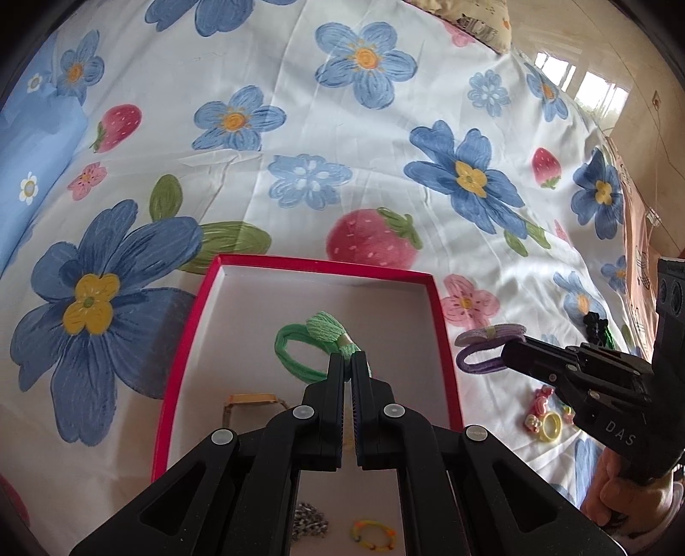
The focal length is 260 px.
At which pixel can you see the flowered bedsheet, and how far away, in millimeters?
(299, 128), 347 millimeters

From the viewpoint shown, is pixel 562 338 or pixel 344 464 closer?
pixel 344 464

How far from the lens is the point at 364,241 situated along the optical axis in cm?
29.9

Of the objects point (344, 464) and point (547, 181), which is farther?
point (547, 181)

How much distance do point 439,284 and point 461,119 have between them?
368mm

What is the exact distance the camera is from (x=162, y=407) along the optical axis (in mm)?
138

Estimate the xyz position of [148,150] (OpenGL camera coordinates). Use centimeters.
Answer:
(-30.5, 21.9, -27.5)

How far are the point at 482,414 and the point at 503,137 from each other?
0.550 meters

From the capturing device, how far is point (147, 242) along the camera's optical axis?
226 mm

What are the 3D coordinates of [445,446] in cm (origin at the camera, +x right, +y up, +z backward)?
(3.1, -4.8, -6.8)

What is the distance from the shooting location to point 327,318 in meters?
0.139

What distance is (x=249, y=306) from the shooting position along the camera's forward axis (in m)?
0.228

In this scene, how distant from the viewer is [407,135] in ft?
1.322

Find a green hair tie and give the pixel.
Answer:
(299, 349)

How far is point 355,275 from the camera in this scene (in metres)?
0.254

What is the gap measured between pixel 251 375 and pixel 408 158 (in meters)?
0.411

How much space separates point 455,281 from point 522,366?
16.8 cm

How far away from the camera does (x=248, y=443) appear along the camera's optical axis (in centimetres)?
6.9

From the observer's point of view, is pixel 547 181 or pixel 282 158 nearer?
pixel 282 158
